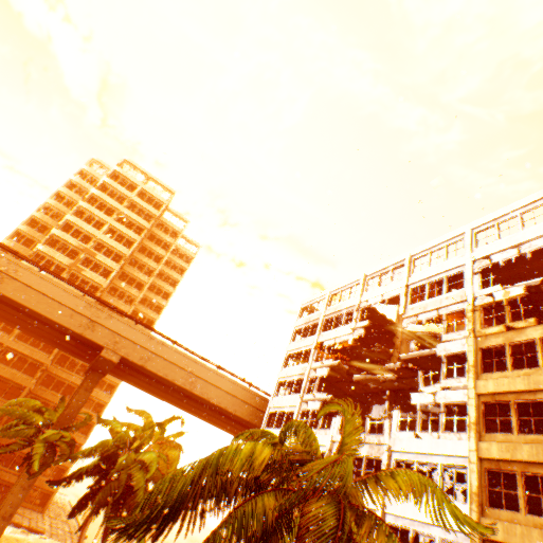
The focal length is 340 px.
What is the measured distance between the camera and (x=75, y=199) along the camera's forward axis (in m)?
55.0

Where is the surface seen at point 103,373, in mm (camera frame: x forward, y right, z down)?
(32129, -15990, 9622)

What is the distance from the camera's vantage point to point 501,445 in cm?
1543

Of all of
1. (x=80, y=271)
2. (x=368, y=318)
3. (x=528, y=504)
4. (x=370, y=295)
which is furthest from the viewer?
(x=80, y=271)

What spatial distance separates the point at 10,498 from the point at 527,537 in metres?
33.5

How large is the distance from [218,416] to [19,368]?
1393 inches

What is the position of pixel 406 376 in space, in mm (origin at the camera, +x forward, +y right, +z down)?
(25011, 9845, 7617)

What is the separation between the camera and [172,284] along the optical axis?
68.4m

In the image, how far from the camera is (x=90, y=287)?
5092 centimetres

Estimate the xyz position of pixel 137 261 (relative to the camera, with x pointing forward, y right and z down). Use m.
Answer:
(59.16, -23.67, -1.70)

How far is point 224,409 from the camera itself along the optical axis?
33958 millimetres

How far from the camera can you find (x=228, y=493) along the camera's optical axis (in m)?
8.07

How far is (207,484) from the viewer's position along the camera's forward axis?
7.40 metres

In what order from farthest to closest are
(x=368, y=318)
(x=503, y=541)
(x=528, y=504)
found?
(x=368, y=318) → (x=528, y=504) → (x=503, y=541)

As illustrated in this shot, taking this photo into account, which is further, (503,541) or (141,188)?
(141,188)

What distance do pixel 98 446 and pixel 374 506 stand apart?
57.7ft

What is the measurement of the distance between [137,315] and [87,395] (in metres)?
33.0

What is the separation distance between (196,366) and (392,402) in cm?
1813

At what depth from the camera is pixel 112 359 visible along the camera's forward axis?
3016cm

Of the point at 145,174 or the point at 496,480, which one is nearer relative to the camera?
the point at 496,480

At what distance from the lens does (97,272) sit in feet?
174

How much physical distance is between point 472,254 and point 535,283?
468 centimetres
